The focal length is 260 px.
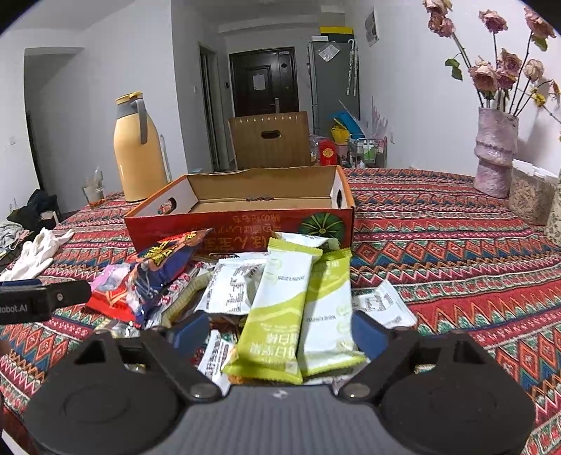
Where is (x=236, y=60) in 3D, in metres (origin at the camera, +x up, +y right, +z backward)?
(3.489, -0.823, -3.722)

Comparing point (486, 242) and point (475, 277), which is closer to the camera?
point (475, 277)

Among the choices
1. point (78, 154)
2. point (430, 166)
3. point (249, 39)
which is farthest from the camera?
point (249, 39)

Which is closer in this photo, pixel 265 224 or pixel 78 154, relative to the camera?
pixel 265 224

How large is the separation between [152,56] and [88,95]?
1052 millimetres

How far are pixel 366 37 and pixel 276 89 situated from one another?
8.492 ft

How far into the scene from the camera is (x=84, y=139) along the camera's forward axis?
2.48m

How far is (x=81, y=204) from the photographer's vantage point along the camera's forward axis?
3002 millimetres

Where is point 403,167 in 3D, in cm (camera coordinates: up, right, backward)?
(57.1, 81.6, -155.3)

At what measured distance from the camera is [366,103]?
2.28 metres

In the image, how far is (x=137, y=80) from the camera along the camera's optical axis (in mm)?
2129

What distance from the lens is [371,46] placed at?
171.5 centimetres

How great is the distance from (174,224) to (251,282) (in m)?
0.16

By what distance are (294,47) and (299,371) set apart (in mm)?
5017

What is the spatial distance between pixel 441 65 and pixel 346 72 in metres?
2.00

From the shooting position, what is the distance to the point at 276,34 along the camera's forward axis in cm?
339.0

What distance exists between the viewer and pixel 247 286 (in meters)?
0.23

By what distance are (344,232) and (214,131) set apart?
3.84 m

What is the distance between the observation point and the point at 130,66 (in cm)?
202.2

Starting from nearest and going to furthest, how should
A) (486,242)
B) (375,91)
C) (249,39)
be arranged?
(486,242) → (375,91) → (249,39)

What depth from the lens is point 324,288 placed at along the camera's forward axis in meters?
0.23

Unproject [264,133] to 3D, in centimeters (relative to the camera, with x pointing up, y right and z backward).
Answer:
(58.3, -8.2, -117.7)

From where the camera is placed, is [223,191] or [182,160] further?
[182,160]
